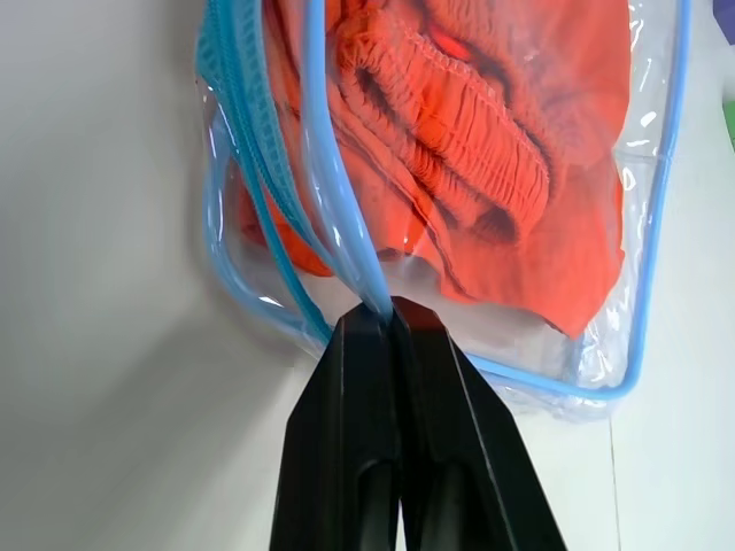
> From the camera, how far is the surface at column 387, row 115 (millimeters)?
~126 millimeters
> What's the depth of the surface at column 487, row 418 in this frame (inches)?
~2.5 inches
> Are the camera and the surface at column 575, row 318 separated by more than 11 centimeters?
yes
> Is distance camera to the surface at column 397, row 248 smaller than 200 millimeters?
yes
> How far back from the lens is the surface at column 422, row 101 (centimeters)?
~12.9 centimeters
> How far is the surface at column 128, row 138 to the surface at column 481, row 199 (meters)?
~0.104 meters
